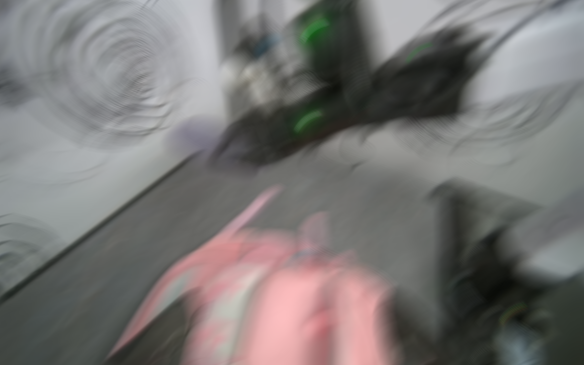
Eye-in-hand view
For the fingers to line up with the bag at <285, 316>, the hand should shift 0.4 centimeters to the left.
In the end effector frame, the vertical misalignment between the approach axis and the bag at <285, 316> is 16.5 centimeters down.
